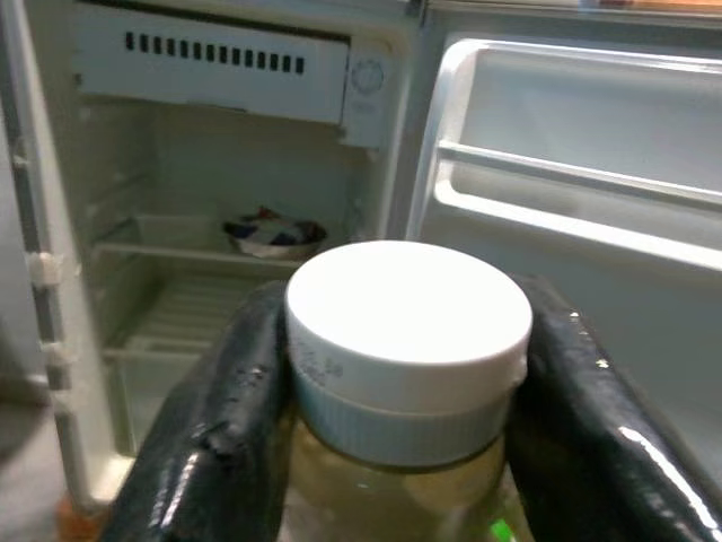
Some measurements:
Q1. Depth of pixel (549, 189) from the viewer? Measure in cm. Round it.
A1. 38 centimeters

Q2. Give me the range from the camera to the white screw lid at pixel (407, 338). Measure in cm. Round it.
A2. 6 centimeters

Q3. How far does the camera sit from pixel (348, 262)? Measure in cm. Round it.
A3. 8 centimeters

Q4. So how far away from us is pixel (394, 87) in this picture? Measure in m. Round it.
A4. 0.54 meters

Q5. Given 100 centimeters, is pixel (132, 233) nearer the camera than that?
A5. Yes

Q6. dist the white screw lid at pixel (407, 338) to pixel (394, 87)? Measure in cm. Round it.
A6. 53 centimeters

